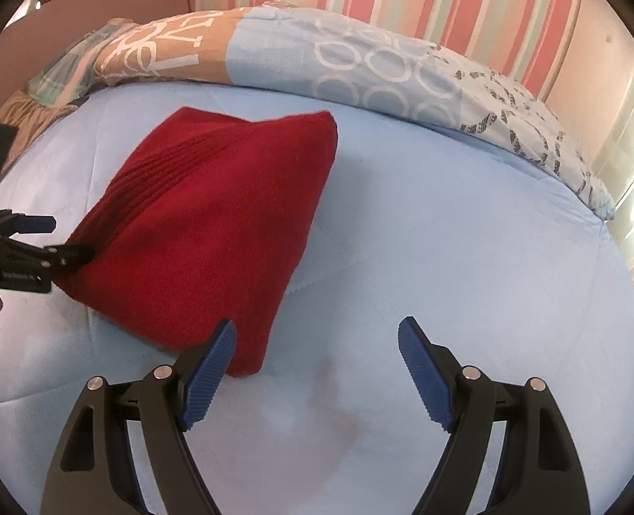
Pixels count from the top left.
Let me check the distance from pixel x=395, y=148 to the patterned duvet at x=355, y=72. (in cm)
18.4 centimeters

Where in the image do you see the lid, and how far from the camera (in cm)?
not found

